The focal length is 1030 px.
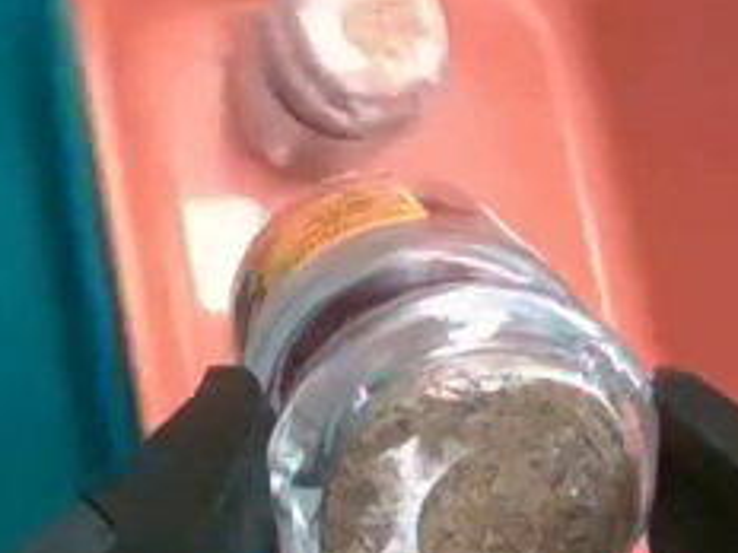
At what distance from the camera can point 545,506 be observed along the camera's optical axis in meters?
0.090

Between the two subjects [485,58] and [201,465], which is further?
[485,58]

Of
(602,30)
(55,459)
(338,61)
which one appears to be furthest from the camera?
(602,30)

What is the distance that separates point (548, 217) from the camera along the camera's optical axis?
26.5 centimetres

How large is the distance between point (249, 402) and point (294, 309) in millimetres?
11

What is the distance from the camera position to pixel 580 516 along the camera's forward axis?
0.091 metres

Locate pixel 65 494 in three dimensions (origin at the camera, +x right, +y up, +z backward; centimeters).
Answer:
(-6.8, -4.8, -23.1)

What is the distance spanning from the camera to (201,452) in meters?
0.084

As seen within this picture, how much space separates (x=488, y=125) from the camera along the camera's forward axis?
264mm

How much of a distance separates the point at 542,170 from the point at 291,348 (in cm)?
17.9

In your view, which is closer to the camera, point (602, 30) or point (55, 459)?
point (55, 459)

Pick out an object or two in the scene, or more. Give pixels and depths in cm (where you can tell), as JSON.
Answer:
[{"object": "salmon-orange tray", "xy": [733, 138], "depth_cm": 23.2}, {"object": "small glass spice bottle", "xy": [434, 417]}]

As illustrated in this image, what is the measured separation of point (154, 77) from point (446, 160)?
0.247 ft

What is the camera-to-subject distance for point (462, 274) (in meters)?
0.098

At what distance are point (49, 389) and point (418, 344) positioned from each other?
163 mm

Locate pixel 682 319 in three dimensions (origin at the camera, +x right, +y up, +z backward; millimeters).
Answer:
(77, -10, -255)

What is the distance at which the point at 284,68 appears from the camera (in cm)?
20.4

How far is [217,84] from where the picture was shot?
242mm
